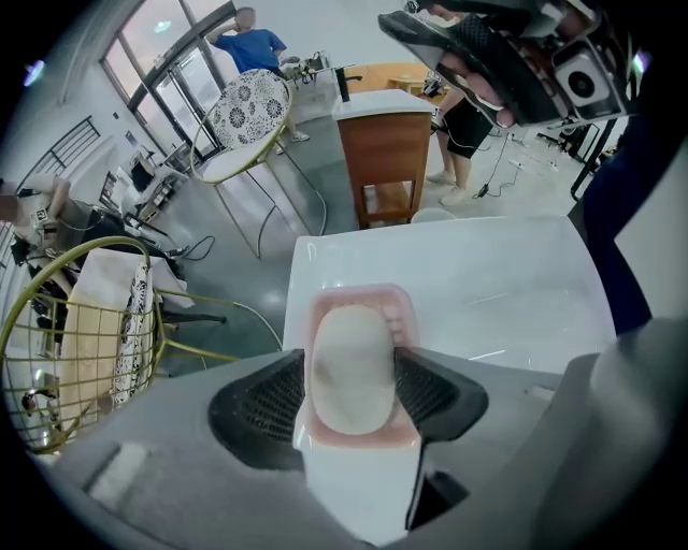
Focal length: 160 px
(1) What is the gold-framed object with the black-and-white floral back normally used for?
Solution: Sitting on
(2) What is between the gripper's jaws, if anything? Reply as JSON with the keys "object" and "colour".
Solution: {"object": "oval item resembling a bar of soap", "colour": "white"}
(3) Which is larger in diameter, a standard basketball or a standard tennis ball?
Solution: A standard basketball is larger in diameter than a standard tennis ball.
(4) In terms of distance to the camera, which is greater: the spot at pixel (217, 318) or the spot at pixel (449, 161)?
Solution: Ranking the spot at pixel (217, 318) and the spot at pixel (449, 161) by depth, the farther comes out as the spot at pixel (449, 161).
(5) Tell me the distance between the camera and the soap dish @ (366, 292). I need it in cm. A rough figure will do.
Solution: Looking through the camera, the soap dish @ (366, 292) is about 14 cm away.
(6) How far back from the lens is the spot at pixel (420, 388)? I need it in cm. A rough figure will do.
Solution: Seen from the camera, the spot at pixel (420, 388) lies at a depth of 6 cm.
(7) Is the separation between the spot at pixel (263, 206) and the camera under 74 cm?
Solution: no
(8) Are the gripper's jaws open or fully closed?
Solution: The gripper's jaws are partly open.
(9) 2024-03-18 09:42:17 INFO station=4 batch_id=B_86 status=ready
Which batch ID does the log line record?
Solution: The log line records the batch ID B_86.
